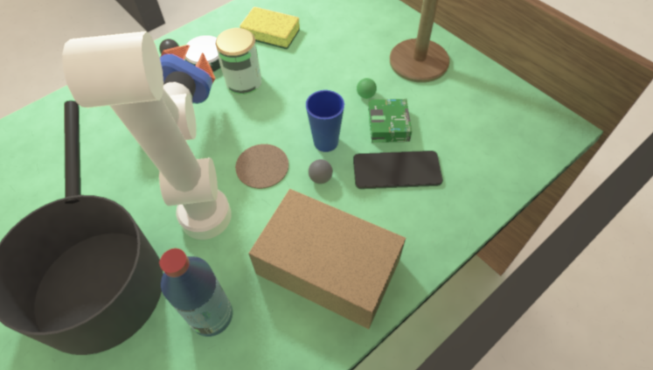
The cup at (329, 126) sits 0.788 meters from the camera.
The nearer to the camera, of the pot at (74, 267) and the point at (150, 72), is the point at (150, 72).
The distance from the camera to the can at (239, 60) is 0.863 meters.
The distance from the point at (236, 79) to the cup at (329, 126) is 0.234 meters.
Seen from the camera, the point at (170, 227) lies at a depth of 0.782 meters.
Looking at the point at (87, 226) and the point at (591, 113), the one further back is the point at (591, 113).
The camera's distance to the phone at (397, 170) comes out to 0.828 meters.
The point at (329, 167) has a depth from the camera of 0.800 meters.
